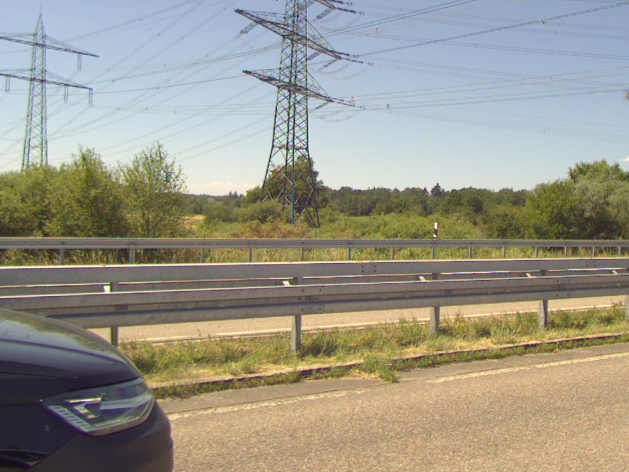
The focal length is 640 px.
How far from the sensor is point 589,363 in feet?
22.1

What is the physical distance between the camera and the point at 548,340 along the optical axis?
7810 mm

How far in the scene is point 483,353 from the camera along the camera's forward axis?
23.6 feet

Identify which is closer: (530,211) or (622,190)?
(622,190)

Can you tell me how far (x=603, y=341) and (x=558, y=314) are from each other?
1.48 meters

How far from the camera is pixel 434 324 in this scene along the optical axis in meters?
8.18

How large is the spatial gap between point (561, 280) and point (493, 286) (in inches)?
53.3

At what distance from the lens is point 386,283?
7.34 metres

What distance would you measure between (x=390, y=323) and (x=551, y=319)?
2515 millimetres

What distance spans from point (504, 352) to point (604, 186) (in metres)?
54.7

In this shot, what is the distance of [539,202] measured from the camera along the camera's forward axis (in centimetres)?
5557

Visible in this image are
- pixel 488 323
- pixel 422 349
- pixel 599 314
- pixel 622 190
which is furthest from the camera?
pixel 622 190

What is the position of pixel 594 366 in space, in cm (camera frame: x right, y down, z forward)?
(300, 132, 666)

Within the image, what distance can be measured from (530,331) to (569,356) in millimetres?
850

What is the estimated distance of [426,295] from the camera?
300 inches

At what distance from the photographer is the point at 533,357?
709 centimetres

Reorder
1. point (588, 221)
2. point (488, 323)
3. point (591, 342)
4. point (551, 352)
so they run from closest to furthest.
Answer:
point (551, 352) < point (591, 342) < point (488, 323) < point (588, 221)

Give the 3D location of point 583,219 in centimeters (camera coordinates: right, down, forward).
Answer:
(2395, -140, 5492)

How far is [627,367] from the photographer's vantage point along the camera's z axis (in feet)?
21.6

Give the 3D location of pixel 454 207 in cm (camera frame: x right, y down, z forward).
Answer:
(1461, -280, 6379)

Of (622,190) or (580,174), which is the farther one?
(580,174)

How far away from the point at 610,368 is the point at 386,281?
251cm
